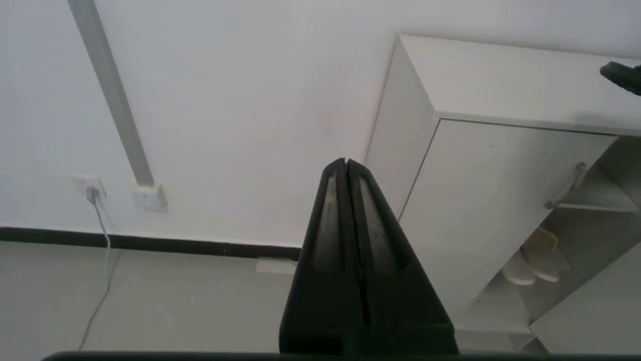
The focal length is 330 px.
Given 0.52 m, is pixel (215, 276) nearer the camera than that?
No.
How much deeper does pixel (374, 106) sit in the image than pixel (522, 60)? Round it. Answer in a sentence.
The extra depth of pixel (374, 106) over pixel (522, 60) is 0.13 m.
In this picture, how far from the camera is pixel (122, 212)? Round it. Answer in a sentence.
In this image, the depth of pixel (122, 212) is roughly 0.79 m.
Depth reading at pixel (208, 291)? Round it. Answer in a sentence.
From the lens, pixel (208, 291) is about 0.82 m away.
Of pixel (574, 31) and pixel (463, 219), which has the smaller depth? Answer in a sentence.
From the camera's viewpoint, the closer of pixel (574, 31) and pixel (463, 219) is pixel (463, 219).
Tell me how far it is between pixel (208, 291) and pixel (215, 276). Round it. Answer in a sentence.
The distance of pixel (208, 291) from pixel (215, 276) is about 0.04 m.
